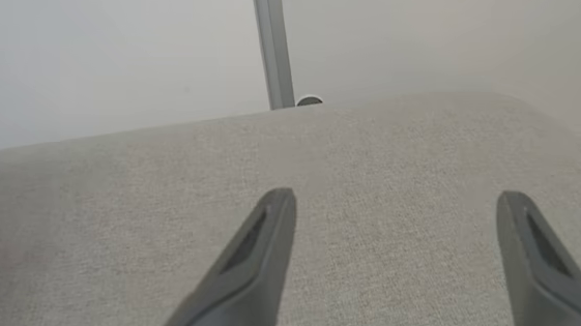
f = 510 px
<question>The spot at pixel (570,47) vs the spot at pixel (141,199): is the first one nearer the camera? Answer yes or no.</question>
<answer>No</answer>
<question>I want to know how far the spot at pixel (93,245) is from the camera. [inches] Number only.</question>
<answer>12.5</answer>
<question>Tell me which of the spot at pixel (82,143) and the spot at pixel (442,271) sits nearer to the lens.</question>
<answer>spot at pixel (442,271)</answer>
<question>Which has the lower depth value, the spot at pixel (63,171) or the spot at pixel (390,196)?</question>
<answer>spot at pixel (390,196)</answer>
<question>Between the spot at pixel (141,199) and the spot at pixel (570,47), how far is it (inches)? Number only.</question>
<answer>29.4</answer>
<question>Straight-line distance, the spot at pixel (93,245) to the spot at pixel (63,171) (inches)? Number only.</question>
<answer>4.2</answer>
